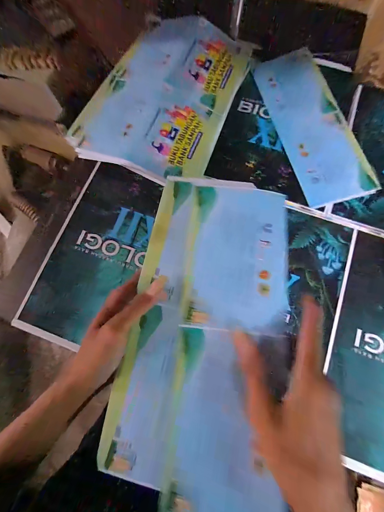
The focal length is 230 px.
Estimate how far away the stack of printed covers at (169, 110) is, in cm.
39.8
